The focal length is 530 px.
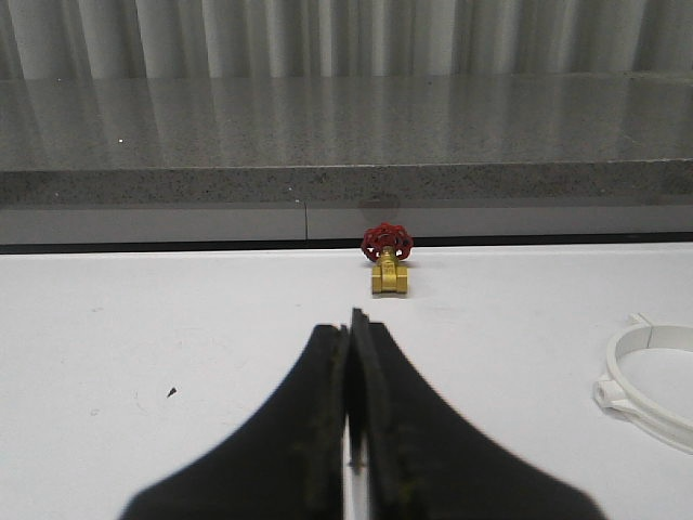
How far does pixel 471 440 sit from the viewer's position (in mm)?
73

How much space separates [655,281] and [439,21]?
2.229 feet

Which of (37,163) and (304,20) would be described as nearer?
(37,163)

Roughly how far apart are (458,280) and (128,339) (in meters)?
0.31

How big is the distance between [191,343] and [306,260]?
6.53 inches

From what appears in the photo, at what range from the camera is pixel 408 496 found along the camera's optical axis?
61mm

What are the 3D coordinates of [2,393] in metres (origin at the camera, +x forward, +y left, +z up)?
(0.390, 0.251, -0.115)

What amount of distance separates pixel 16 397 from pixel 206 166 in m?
0.27

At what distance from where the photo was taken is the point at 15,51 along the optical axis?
1106mm

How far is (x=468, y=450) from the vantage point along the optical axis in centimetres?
7.1

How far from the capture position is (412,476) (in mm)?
63

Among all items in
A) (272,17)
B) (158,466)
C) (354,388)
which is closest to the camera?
(354,388)

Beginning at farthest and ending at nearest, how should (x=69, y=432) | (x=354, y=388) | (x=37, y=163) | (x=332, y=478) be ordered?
(x=37, y=163) → (x=69, y=432) → (x=354, y=388) → (x=332, y=478)

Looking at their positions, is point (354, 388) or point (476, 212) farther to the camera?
point (476, 212)

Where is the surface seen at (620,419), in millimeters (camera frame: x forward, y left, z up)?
(352, -180, -121)

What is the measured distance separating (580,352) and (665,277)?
16.7 cm

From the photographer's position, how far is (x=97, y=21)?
1.06 m

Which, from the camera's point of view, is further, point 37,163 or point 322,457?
point 37,163

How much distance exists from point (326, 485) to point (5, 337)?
489 mm

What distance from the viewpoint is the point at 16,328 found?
466 millimetres

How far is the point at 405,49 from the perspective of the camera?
1.04 m

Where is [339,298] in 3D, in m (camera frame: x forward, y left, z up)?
(0.498, 0.007, -0.059)

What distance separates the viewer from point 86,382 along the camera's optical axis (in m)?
0.40
